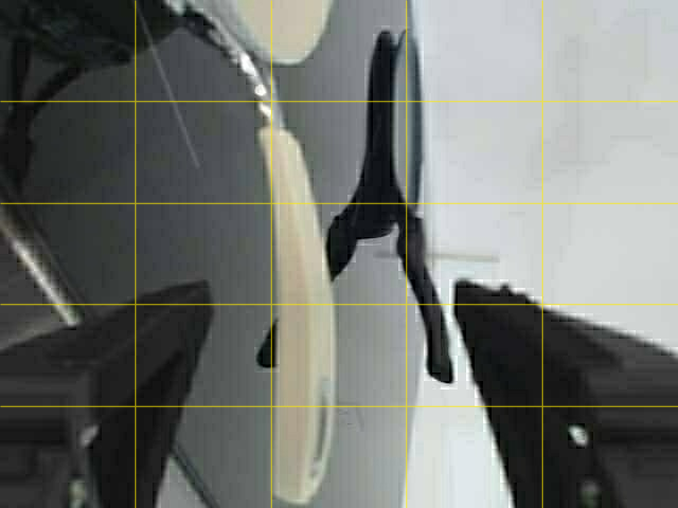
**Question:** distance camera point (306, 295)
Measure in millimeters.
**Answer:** 173

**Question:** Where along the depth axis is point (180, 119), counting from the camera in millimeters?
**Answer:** 233

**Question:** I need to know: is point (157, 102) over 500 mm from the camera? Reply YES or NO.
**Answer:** NO

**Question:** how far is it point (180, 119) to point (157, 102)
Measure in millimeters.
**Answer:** 16

